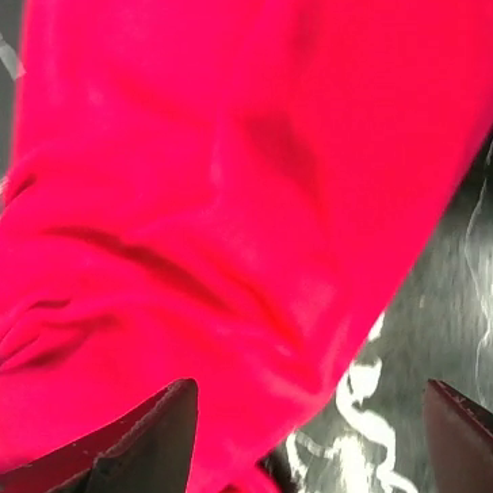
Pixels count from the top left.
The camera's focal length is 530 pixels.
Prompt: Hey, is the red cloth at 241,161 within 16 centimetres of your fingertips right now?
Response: Yes

